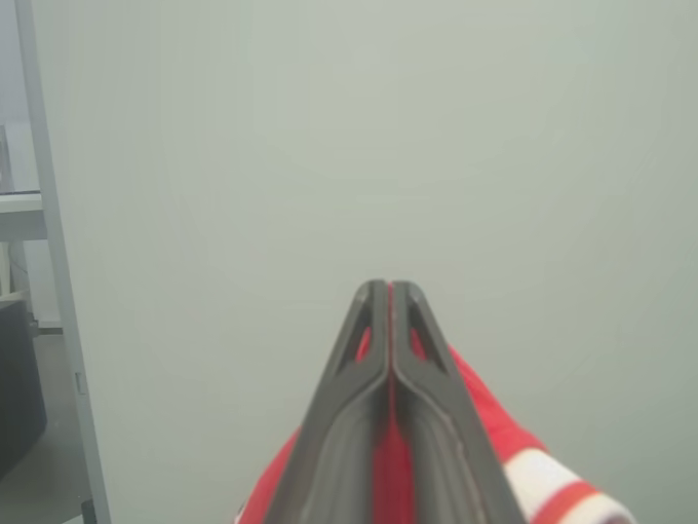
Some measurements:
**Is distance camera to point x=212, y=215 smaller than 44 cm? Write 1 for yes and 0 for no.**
0

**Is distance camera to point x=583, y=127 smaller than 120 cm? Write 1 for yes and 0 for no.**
1

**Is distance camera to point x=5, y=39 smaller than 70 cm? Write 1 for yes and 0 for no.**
0

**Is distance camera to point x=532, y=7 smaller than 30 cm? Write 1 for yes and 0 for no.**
0

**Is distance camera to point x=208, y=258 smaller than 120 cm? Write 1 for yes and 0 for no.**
1

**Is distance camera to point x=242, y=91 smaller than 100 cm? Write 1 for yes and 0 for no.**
1

